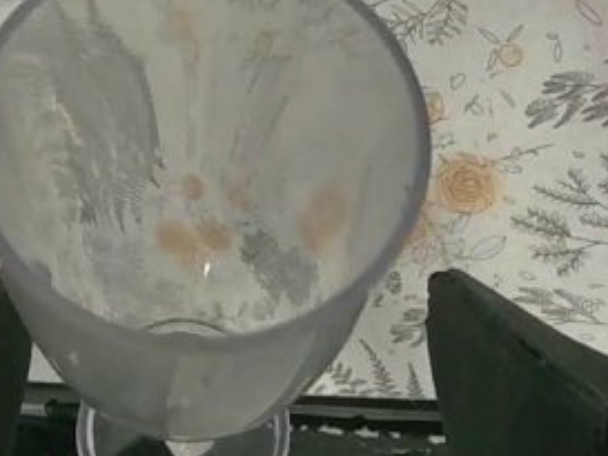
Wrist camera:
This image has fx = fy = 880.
**Question:** Is the point at x=34, y=379 nearer the camera than the point at x=589, y=285 is?
**Answer:** No.

**Question:** The point at x=589, y=285 is how far from the point at x=317, y=399? Tell me briefly.
**Answer:** 18 centimetres

**Question:** How far is the point at x=34, y=379 to the point at x=540, y=230? Tell me briefly.
**Answer:** roughly 42 centimetres

**Question:** Which is nearer to the camera, would you say: the point at x=473, y=290 or the point at x=384, y=321? Answer in a sentence.
**Answer:** The point at x=473, y=290 is nearer.

